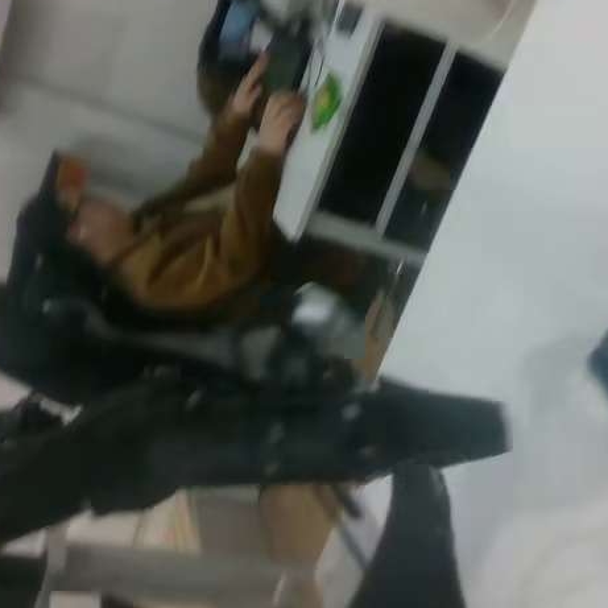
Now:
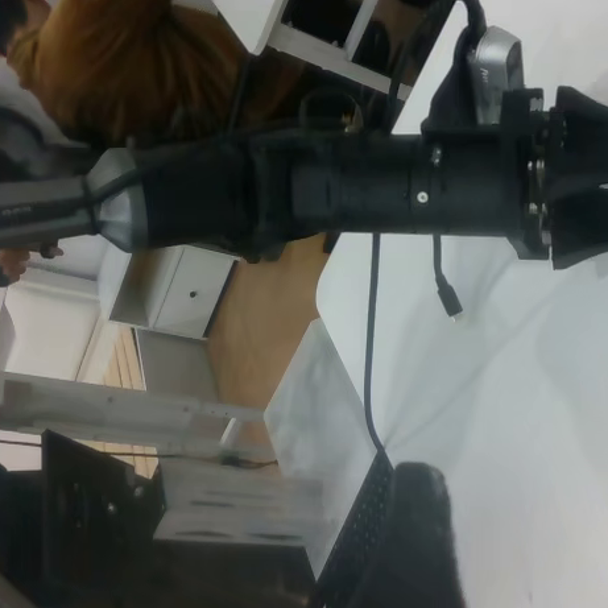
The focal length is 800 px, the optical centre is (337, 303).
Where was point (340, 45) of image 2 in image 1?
[372, 223]
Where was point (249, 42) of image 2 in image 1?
[291, 224]
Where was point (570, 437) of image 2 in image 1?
[566, 573]
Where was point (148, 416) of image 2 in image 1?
[201, 579]
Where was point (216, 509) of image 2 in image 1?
out of view
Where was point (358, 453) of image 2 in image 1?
out of view
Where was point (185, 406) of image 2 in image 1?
[236, 569]
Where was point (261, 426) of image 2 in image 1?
[312, 588]
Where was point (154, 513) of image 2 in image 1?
out of view
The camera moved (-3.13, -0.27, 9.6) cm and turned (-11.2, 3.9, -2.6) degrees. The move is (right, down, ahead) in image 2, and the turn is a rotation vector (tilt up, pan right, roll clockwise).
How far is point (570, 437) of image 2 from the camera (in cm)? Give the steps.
Same point in image 1: (566, 573)
Lens distortion: small
With the camera's turn undone = (566, 573) rotated by (11.2, -3.9, 2.6) degrees = (491, 413)
Shift in x = 491 − 570 = -79 px
Pixels from centre = 491 − 337 = 154 px
Depth = (focal length × move right − pixels from centre × move ahead) ÷ shift = (800 × (-3.13) − 154 × 9.6) ÷ (-79) = (-2504 − 1478.4) ÷ (-79) = -3982.4 ÷ (-79) = 50.4 cm
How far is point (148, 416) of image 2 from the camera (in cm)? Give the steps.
Same point in image 1: (201, 579)
Lens distortion: small
With the camera's turn undone = (201, 579) rotated by (11.2, -3.9, 2.6) degrees = (143, 408)
Shift in y = 408 − 416 = -8 px, too small to triangulate
Depth ≈ 148.7 cm
